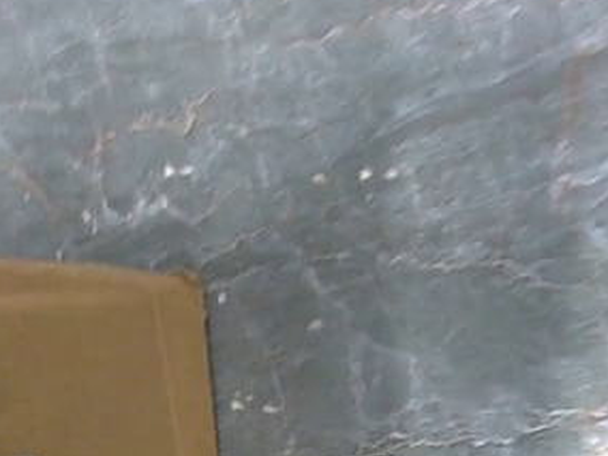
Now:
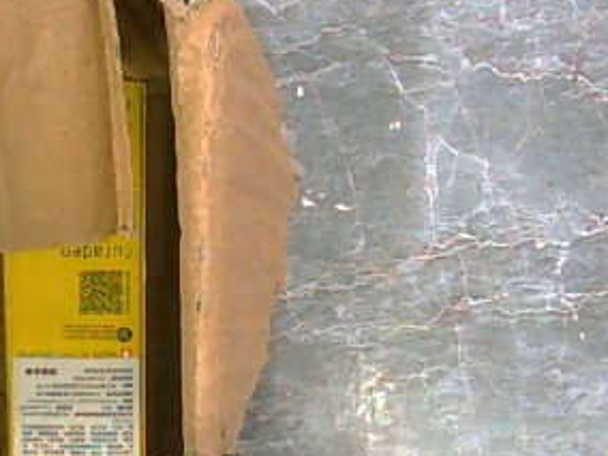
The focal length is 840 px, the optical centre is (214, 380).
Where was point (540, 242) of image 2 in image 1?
[479, 440]
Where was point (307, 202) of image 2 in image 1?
[236, 405]
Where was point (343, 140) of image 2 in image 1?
[266, 342]
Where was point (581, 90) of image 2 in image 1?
[510, 276]
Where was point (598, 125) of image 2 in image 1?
[533, 311]
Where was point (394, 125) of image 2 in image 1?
[315, 325]
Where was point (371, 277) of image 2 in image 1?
out of view
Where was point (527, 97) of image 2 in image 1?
[452, 287]
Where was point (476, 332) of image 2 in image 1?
out of view
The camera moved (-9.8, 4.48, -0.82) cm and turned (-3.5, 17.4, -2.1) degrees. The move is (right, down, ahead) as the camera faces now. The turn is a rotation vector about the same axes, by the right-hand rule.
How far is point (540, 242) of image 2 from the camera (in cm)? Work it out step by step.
Match in image 1: (479, 440)
Lens distortion: small
Without the rotation = (479, 440) rotated by (3.5, -17.4, 2.1) degrees = (214, 391)
Shift in x = 214 - 540 = -326 px
Pixels from centre = 214 - 214 = 0 px
Depth = (focal length * move right - pixels from centre * move ahead) / shift = (840 * (-9.8) - 0 * (-0.82)) / (-326) = (-8232 - 0) / (-326) = -8232 / (-326) = 25.3 cm
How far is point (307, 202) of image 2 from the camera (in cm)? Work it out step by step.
Match in image 1: (236, 405)
Lens distortion: small
Without the rotation = (236, 405) rotated by (3.5, -17.4, 2.1) degrees = (-25, 349)
Shift in x = -25 - 307 = -332 px
Pixels from centre = -25 - 214 = -239 px
Depth = (focal length * move right - pixels from centre * move ahead) / shift = (840 * (-9.8) - (-239) * (-0.82)) / (-332) = (-8232 - 195.98) / (-332) = -8427.98 / (-332) = 25.4 cm
